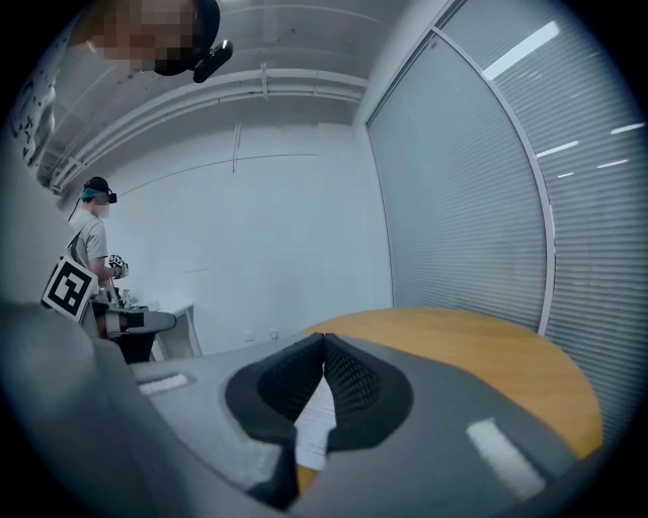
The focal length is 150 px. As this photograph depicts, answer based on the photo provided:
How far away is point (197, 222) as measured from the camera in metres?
1.231

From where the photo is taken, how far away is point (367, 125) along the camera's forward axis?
50.58 inches

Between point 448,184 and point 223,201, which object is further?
point 223,201

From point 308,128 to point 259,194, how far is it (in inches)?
40.02

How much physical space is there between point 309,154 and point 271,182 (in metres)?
0.525

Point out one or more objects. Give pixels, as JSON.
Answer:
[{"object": "book", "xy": [317, 424]}]

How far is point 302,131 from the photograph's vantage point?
1.458 m

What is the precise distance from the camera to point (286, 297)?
1.383 metres

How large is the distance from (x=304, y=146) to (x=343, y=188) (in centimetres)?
66.9

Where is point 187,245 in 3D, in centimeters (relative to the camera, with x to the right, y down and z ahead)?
(-137.0, -13.2, 120.7)

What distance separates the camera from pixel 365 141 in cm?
136.2

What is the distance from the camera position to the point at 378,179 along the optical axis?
1.296 metres

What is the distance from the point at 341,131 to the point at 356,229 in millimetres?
1273

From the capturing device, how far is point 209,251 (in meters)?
1.255

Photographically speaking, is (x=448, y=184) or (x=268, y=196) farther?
(x=268, y=196)

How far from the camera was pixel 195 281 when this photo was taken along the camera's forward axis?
4.005 ft

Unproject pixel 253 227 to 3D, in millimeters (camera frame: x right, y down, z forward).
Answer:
(-678, -297, 1342)

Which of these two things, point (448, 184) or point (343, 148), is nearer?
point (448, 184)
